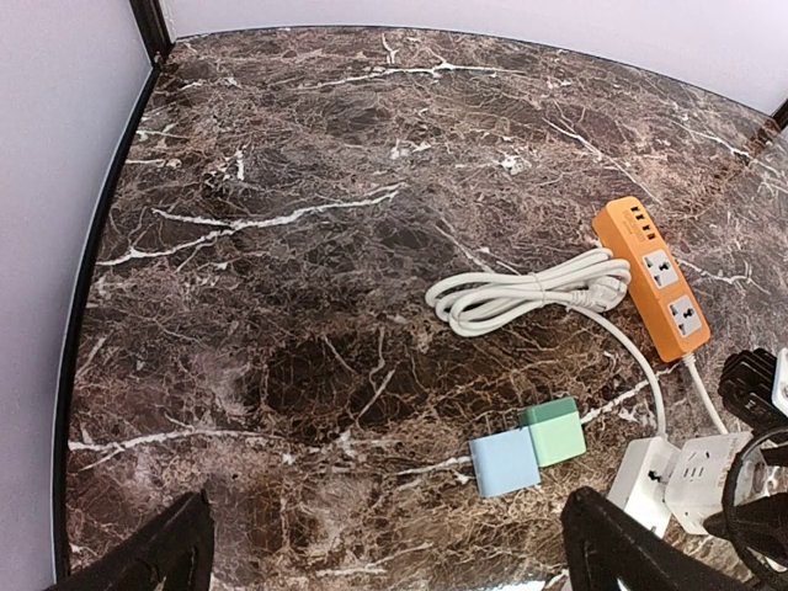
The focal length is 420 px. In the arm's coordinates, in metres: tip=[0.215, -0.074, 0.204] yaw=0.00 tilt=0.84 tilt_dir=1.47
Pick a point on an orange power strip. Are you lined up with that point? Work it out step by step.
Orange power strip: pixel (660, 292)
Spot straight below the gripper: (362, 489)
Offset right in the picture ≈ 0.261 m
Offset up in the picture ≈ 0.143 m
Picture right, in the arm's axes = (cos(yaw), sin(yaw)) = (cos(0.00), sin(0.00)) = (1.000, 0.000)
Picture up, in the arm's axes = (-sin(yaw), cos(yaw)) = (0.000, 1.000)
Move = offset right · picture right + offset up · picture up = 0.261 · (1.000, 0.000) + 0.143 · (0.000, 1.000) = (0.261, 0.143) m
Goal = tip + move = (0.215, -0.074) + (0.261, 0.143) = (0.476, 0.069) m
Length of the move = √(0.261² + 0.143²) = 0.298 m
Lined up (within 0.02 m)? 0.298 ≥ 0.02, so no
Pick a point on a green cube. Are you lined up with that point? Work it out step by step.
Green cube: pixel (554, 421)
Spot straight below the gripper: (362, 489)
Offset right in the picture ≈ 0.135 m
Offset up in the picture ≈ 0.041 m
Picture right, in the arm's axes = (cos(yaw), sin(yaw)) = (cos(0.00), sin(0.00)) = (1.000, 0.000)
Picture up, in the arm's axes = (-sin(yaw), cos(yaw)) = (0.000, 1.000)
Move = offset right · picture right + offset up · picture up = 0.135 · (1.000, 0.000) + 0.041 · (0.000, 1.000) = (0.135, 0.041) m
Goal = tip + move = (0.215, -0.074) + (0.135, 0.041) = (0.350, -0.033) m
Length of the move = √(0.135² + 0.041²) = 0.141 m
Lined up (within 0.02 m)? 0.141 ≥ 0.02, so no
